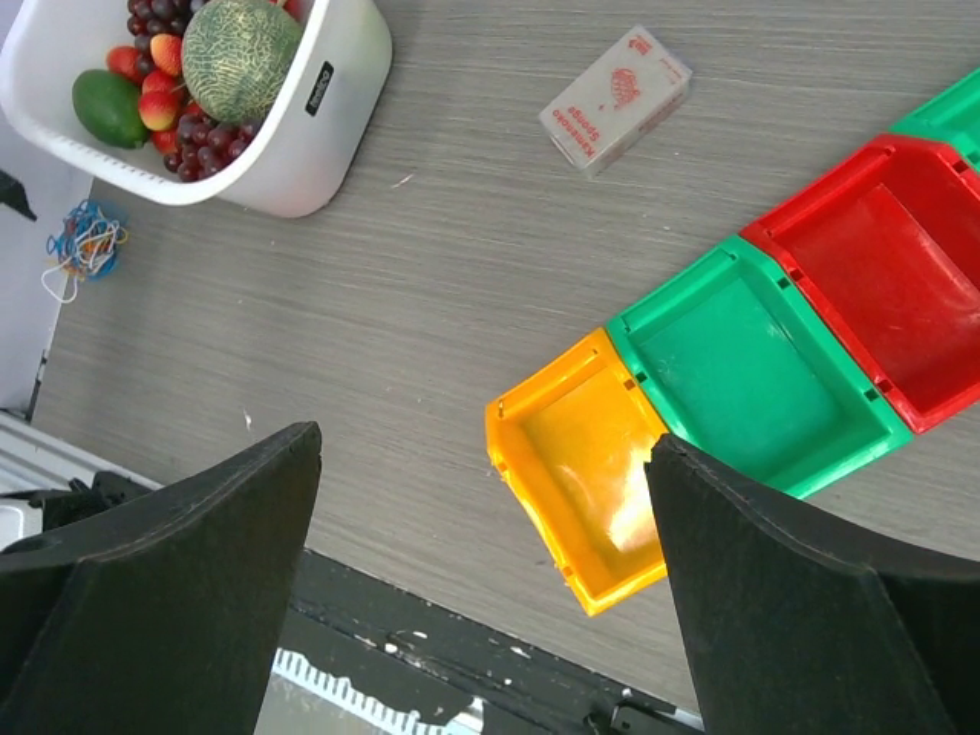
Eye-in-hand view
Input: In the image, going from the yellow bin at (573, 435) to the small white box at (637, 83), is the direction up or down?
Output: up
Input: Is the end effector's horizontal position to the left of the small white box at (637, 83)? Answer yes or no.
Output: yes
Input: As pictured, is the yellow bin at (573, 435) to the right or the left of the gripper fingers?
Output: right
